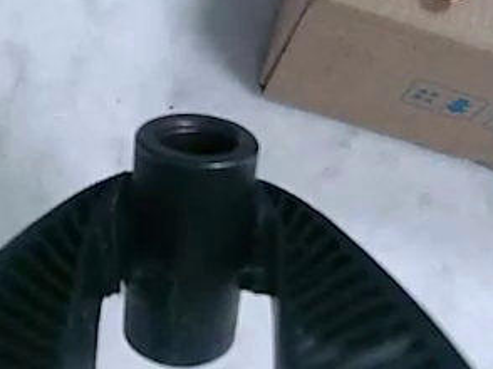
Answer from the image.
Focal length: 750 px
**Width of the held sleeve please. In cm, please.**
2.1

**I need the length of the held sleeve. In cm, please.**
4.2

**The held sleeve is how far from the camera (cm)?**
11.9

